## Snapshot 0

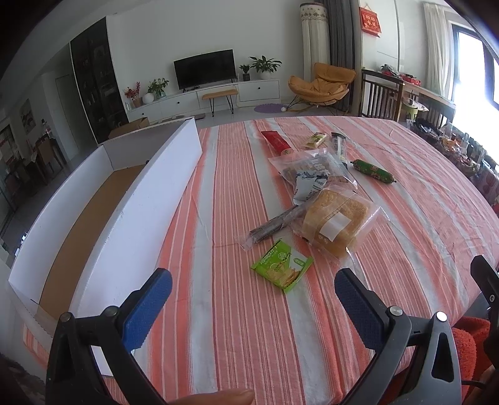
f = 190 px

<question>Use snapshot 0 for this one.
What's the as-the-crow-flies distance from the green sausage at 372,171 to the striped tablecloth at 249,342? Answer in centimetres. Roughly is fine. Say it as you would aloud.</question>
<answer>thirty-seven centimetres</answer>
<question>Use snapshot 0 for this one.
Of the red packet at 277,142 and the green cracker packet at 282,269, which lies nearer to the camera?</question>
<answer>the green cracker packet</answer>
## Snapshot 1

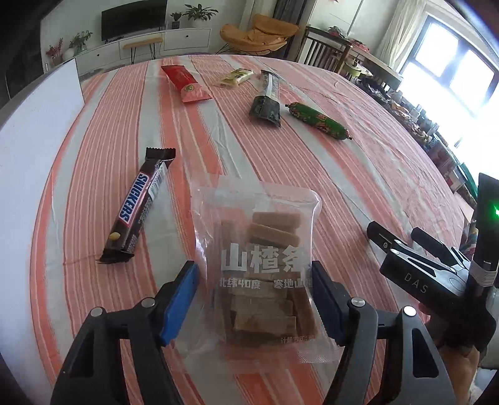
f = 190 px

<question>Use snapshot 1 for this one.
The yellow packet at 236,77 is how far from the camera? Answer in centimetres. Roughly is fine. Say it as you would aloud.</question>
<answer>twenty-seven centimetres</answer>
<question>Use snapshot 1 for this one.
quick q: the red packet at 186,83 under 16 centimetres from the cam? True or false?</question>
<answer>false</answer>
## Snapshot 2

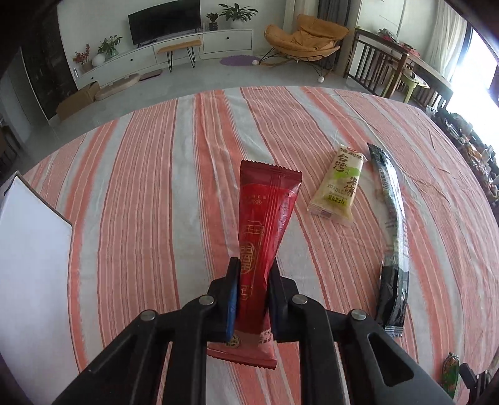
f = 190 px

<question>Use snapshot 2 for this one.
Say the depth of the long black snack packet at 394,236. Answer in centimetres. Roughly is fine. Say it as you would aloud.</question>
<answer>fourteen centimetres</answer>
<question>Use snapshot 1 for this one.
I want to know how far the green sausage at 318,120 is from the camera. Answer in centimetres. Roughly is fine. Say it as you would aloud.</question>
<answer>twenty-four centimetres</answer>
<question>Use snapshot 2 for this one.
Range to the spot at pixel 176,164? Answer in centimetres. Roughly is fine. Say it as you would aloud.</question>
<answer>eighteen centimetres</answer>
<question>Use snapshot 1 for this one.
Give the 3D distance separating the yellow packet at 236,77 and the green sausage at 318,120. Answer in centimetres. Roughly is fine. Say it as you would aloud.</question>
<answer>sixteen centimetres</answer>
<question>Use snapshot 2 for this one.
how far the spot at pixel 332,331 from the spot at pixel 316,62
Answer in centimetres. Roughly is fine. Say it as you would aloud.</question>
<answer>two hundred fifty-three centimetres</answer>
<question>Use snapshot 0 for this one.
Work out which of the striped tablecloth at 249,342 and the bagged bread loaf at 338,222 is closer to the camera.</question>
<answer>the striped tablecloth</answer>
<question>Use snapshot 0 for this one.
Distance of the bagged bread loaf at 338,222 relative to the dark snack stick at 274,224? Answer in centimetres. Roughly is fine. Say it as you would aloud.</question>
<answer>nine centimetres</answer>
